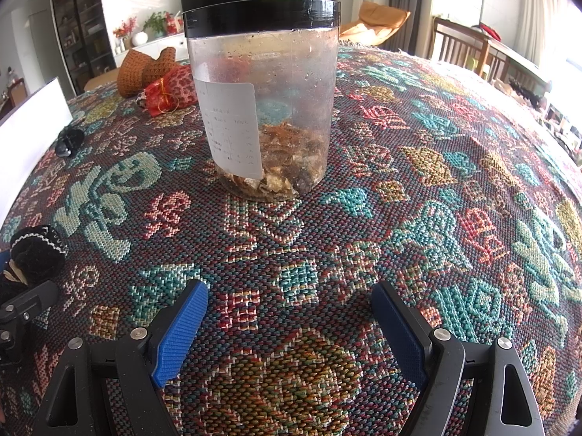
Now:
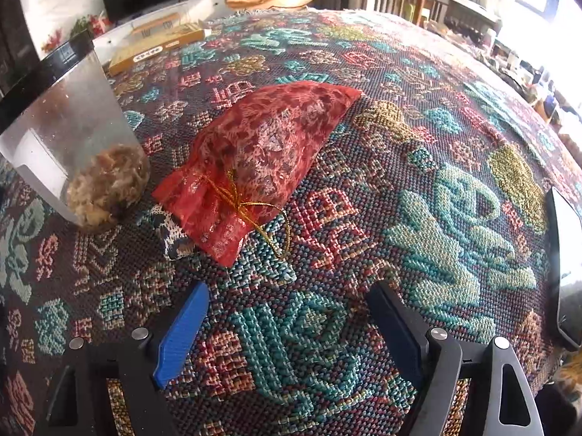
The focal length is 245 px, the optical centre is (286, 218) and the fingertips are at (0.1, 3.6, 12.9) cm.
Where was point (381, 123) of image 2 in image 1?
[497, 168]
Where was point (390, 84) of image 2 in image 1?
[490, 138]
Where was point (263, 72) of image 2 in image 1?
[398, 104]
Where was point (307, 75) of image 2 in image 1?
[434, 116]
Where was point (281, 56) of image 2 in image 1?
[405, 94]
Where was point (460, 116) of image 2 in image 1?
[536, 173]
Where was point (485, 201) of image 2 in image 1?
[557, 237]
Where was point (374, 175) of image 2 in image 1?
[499, 205]
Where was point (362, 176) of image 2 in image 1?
[493, 204]
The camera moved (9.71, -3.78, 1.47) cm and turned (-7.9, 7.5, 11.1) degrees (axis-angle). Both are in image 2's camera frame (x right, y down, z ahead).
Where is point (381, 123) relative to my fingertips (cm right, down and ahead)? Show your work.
Match in image 1: (497, 168)
Lens distortion: too large to triangulate
Depth by eye ≈ 17.1 cm
Right of the camera ≈ 7.5 cm
Down from the camera ≈ -7.5 cm
Offset = (right, down, depth) - fingertips = (7.5, -7.5, 17.1) - (0.1, 3.6, 12.9) = (7.4, -11.1, 4.2) cm
Between the fingers? no
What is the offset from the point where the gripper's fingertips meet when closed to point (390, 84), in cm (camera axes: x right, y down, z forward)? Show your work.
Match in image 1: (490, 138)
Lens distortion: too large to triangulate
Depth by eye ≈ 22.1 cm
Right of the camera ≈ 11.5 cm
Down from the camera ≈ -14.8 cm
Offset = (right, down, depth) - fingertips = (11.5, -14.8, 22.1) - (0.1, 3.6, 12.9) = (11.4, -18.4, 9.2) cm
Between the fingers? no
